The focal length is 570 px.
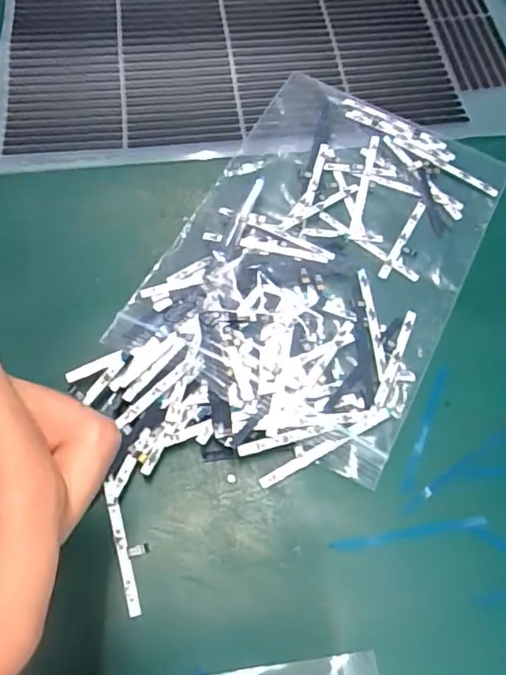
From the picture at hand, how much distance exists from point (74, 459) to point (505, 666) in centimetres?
16.8

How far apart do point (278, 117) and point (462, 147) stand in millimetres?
101

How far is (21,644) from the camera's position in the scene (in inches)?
4.74

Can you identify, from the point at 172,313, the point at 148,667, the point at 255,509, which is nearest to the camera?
the point at 148,667

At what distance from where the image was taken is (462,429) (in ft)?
0.793

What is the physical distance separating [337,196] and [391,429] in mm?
125

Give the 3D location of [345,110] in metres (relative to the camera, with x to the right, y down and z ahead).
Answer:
(0.051, -0.126, 0.315)

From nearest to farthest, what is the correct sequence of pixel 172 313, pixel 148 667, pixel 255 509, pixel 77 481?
pixel 77 481 → pixel 148 667 → pixel 255 509 → pixel 172 313

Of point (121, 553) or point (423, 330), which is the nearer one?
point (121, 553)

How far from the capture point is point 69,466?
0.152 meters

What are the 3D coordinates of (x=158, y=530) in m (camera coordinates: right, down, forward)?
(-0.036, 0.074, 0.219)

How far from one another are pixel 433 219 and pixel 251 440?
0.149m

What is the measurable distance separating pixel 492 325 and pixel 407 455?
0.257 feet

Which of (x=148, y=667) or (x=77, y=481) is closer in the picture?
(x=77, y=481)

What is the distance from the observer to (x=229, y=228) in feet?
0.899

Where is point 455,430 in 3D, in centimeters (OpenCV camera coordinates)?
(8.6, 3.9, 24.1)

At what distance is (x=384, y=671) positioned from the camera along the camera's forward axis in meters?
0.203

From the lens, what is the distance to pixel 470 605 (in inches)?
8.32

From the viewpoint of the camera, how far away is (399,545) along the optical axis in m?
0.219

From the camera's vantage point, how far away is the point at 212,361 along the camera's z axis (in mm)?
237

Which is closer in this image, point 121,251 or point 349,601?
point 349,601

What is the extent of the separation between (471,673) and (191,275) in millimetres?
190

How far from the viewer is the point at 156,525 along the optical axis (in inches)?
8.65
